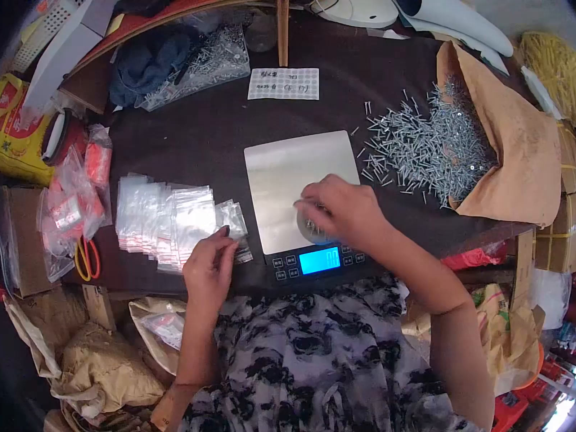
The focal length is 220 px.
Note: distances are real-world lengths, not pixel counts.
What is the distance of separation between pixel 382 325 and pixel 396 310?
0.088 meters

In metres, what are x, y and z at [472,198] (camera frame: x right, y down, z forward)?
(0.334, -0.031, 0.299)

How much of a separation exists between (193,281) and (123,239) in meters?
0.210

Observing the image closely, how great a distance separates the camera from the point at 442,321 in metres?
0.249

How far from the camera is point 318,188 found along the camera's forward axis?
24.2cm

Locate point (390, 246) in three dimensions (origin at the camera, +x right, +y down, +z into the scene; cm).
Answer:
(12.8, 3.9, 25.4)

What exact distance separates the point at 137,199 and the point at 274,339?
1.100ft

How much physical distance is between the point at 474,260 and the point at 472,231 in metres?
0.259

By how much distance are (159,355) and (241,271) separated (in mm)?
379

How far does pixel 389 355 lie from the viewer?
225 mm

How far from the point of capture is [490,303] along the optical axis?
0.442 m

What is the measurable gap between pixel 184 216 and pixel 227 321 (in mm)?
232

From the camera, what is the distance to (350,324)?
0.296 meters

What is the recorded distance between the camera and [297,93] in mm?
349

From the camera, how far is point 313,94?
348 mm

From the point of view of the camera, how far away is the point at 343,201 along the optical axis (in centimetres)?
23.1

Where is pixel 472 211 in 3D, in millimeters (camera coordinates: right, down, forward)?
(340, -8, 306)

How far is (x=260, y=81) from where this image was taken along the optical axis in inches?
13.80
